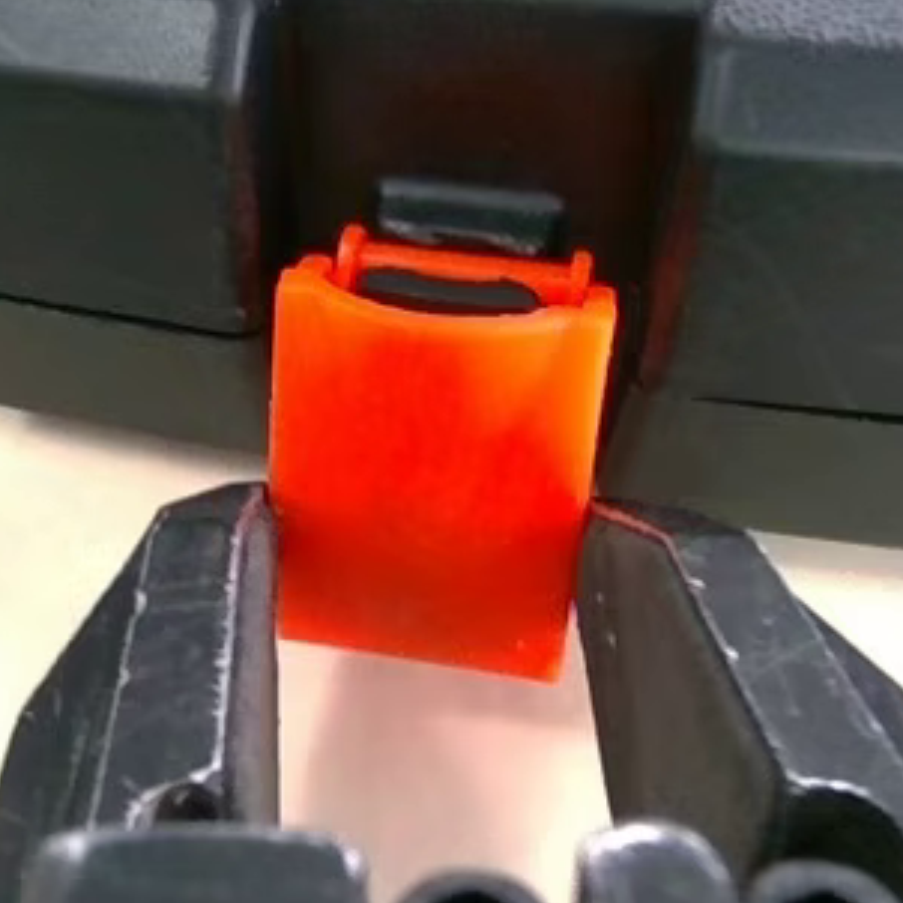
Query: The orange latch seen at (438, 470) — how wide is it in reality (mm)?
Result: Approximately 28mm.
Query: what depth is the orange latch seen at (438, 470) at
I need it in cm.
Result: Roughly 10.1cm.
